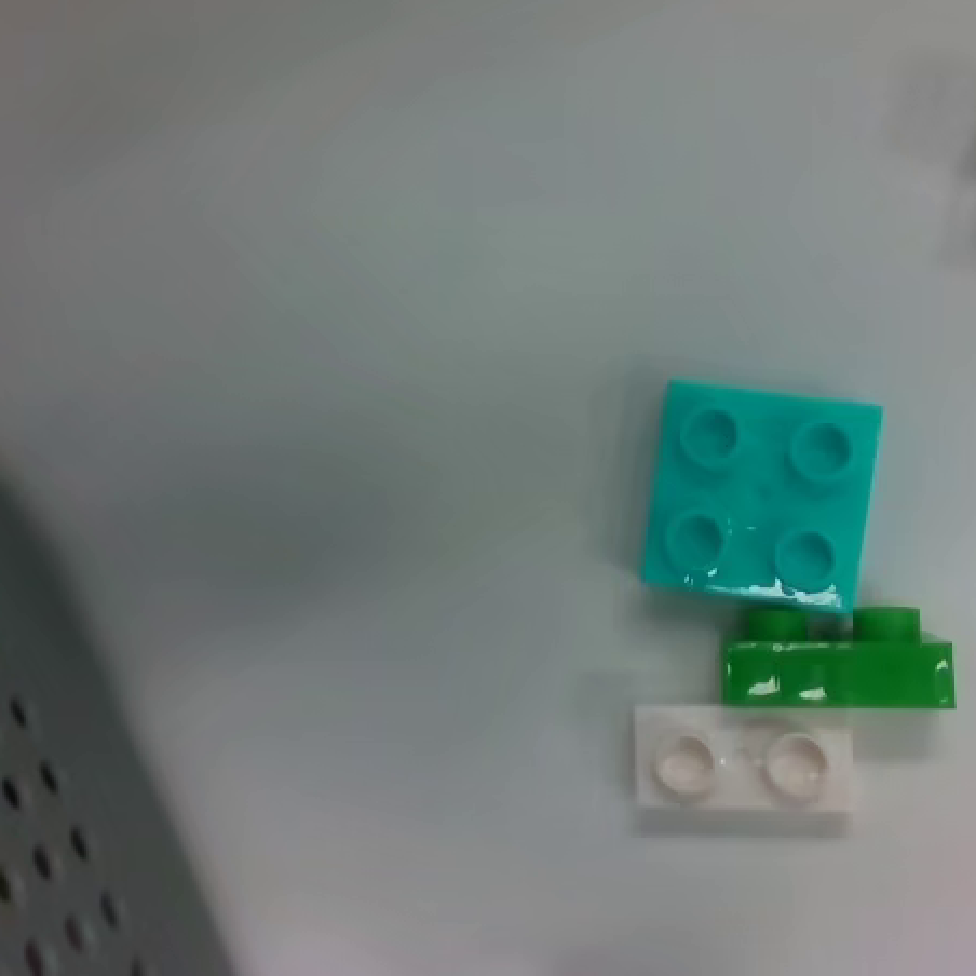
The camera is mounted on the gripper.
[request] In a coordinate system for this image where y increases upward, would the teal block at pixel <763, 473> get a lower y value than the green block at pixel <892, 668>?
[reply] no
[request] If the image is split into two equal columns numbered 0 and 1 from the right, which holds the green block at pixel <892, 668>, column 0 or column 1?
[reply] column 0
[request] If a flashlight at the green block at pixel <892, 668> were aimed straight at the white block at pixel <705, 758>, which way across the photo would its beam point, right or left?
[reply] left
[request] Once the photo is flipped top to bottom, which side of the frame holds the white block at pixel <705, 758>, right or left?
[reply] right
